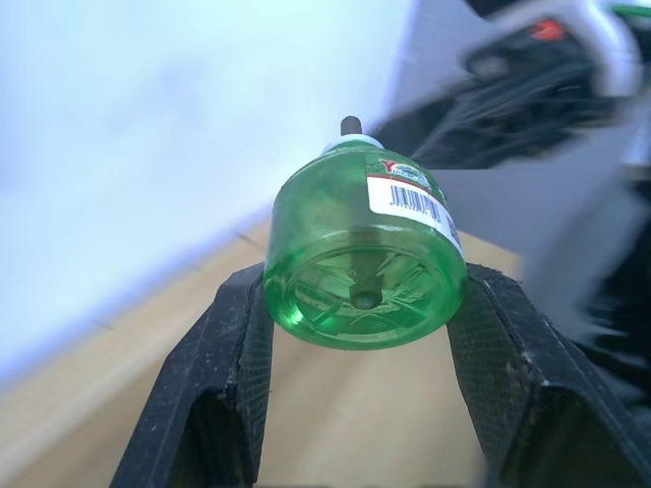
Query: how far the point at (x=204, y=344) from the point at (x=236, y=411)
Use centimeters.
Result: 1.2 cm
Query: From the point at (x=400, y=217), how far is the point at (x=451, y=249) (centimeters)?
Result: 1.3 cm
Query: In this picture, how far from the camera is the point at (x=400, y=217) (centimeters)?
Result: 7.6 cm
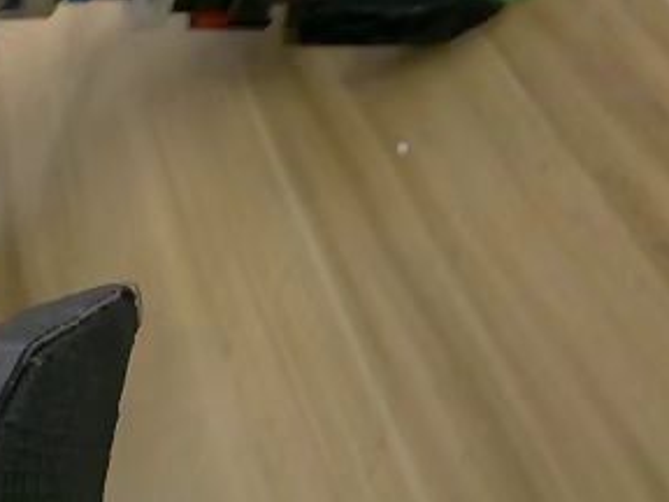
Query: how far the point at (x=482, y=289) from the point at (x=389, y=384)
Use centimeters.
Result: 3.9 cm
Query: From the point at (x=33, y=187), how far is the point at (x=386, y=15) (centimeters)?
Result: 14.2 cm
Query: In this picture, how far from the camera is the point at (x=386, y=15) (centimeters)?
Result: 30.0 cm
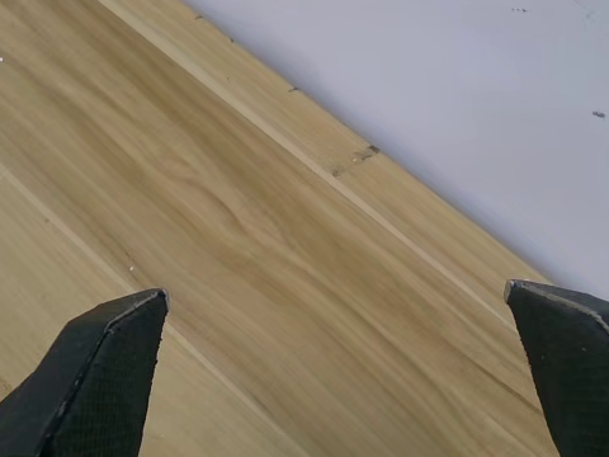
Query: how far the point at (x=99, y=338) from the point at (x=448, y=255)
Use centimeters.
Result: 26.5 cm
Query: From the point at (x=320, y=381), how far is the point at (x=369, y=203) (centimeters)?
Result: 12.0 cm
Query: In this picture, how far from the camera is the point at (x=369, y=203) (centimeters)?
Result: 31.6 cm
